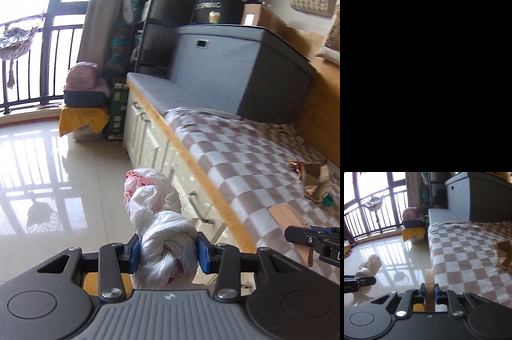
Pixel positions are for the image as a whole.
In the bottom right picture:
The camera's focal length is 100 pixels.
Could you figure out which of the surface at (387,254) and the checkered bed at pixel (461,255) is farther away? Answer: the surface at (387,254)
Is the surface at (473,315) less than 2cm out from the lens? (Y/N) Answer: N
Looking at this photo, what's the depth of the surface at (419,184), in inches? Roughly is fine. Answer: roughly 53in
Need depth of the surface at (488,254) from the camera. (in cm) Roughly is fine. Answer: roughly 29cm
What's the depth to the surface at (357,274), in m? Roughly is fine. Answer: roughly 0.17m
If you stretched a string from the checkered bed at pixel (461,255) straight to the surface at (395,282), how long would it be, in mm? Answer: roughly 842mm
